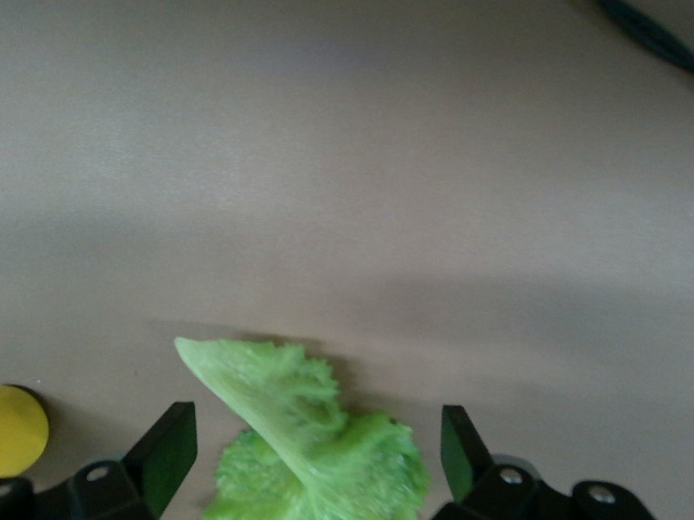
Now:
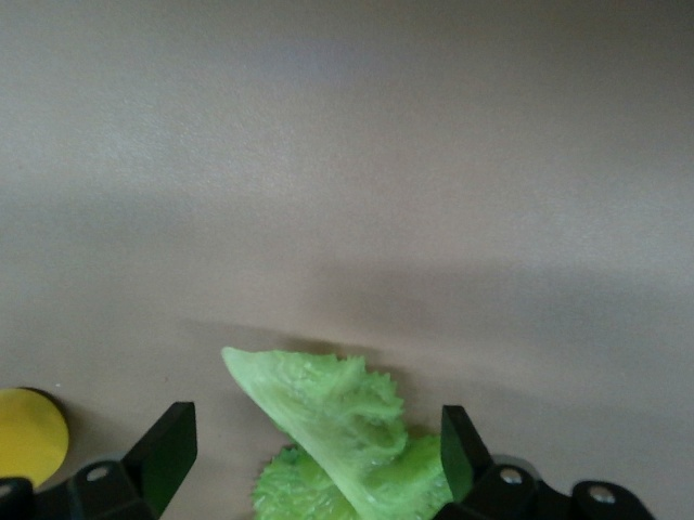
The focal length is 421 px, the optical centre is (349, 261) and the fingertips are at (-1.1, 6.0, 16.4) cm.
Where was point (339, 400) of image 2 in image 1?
[280, 382]
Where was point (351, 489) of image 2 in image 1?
[296, 462]
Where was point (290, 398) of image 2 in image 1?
[234, 380]
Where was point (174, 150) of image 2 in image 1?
[137, 171]
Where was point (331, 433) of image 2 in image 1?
[273, 411]
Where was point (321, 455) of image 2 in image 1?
[265, 430]
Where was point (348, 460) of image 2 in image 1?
[291, 436]
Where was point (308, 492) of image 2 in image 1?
[263, 469]
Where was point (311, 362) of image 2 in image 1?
[252, 349]
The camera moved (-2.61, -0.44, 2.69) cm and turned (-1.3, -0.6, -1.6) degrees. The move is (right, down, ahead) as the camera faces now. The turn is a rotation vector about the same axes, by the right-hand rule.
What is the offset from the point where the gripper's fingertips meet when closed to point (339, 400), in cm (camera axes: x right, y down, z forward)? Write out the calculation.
Same point in image 1: (280, 382)
Lens distortion: small
Corrected for the turn = (280, 382) rotated by (1.3, 0.6, 1.6) degrees = (282, 370)
Disparity in x = 282 − 339 = -57 px
Pixels from centre = 282 − 349 = -67 px
Depth = (focal length × move right − pixels from centre × move ahead) ÷ disparity = (421 × (-2.61) − (-67) × 2.69) ÷ (-57) = (-1098.81 − (-180.23)) ÷ (-57) = -918.58 ÷ (-57) = 16.1 cm
Right of the camera = (x − centre x) × depth ÷ focal length = (339 − 349) × 16.1 ÷ 421 = -0.4 cm
Down from the camera = (y − centre y) × depth ÷ focal length = (400 − 261) × 16.1 ÷ 421 = 5.3 cm
Offset = (right, down, depth) − fingertips = (-0.4, 5.3, 16.1) − (-1.1, 6.0, 16.4) = (0.7, -0.7, -0.3) cm
Would the fingertips close on that exact spot? yes
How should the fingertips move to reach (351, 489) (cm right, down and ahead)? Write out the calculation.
Same point in image 1: (296, 462)
Lens distortion: small
Corrected for the turn = (296, 462) rotated by (1.3, 0.6, 1.6) degrees = (296, 449)
Disparity in x = 296 − 351 = -55 px
Pixels from centre = 296 − 349 = -53 px
Depth = (focal length × move right − pixels from centre × move ahead) ÷ disparity = (421 × (-2.61) − (-53) × 2.69) ÷ (-55) = (-1098.81 − (-142.57)) ÷ (-55) = -956.24 ÷ (-55) = 17.4 cm
Right of the camera = (x − centre x) × depth ÷ focal length = (351 − 349) × 17.4 ÷ 421 = 0.1 cm
Down from the camera = (y − centre y) × depth ÷ focal length = (489 − 261) × 17.4 ÷ 421 = 9.4 cm
Offset = (right, down, depth) − fingertips = (0.1, 9.4, 17.4) − (-1.1, 6.0, 16.4) = (1.2, 3.4, 1.0) cm
Would the fingertips close on that exact spot? no
